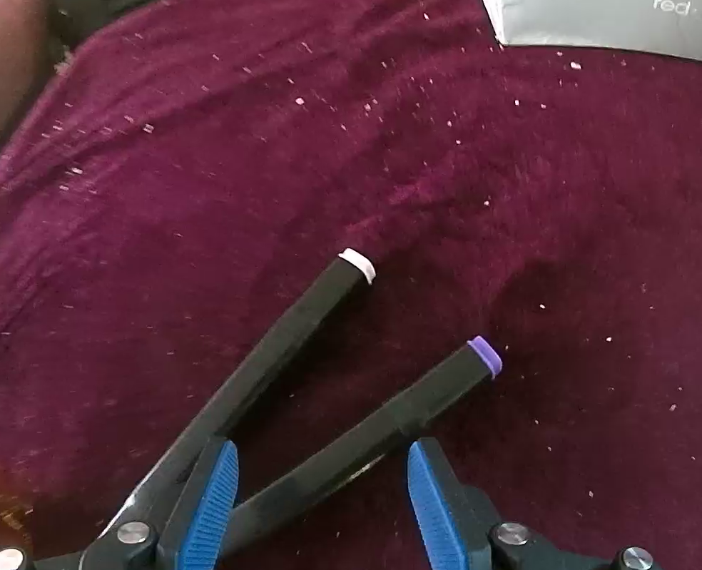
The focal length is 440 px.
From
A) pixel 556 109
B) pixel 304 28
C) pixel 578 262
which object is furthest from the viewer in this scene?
pixel 304 28

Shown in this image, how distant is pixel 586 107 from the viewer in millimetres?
172

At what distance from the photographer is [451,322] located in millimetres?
139

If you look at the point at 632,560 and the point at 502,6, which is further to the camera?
the point at 502,6

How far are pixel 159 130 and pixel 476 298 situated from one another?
8.33 inches

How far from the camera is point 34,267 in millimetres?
216

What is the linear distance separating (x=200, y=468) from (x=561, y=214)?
0.145 metres

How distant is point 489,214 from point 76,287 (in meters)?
0.197

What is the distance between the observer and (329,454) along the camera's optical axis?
114 mm

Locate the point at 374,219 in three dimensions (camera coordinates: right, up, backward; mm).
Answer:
(9, 25, -166)

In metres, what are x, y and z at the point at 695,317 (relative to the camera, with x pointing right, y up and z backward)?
(0.120, -0.006, -0.117)

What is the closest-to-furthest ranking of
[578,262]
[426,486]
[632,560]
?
[632,560]
[426,486]
[578,262]

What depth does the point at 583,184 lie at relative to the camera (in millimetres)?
153

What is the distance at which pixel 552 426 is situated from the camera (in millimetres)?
115

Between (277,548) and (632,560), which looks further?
(277,548)

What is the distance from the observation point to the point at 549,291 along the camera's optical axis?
0.136m

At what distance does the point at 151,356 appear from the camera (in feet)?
0.532

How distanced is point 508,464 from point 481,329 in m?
0.043

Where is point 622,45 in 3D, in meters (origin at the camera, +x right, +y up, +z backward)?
(0.158, 0.144, -0.191)

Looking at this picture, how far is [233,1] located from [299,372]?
346mm

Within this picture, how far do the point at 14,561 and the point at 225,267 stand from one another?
135 mm

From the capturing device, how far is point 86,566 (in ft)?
0.180

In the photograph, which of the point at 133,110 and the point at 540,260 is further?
the point at 133,110
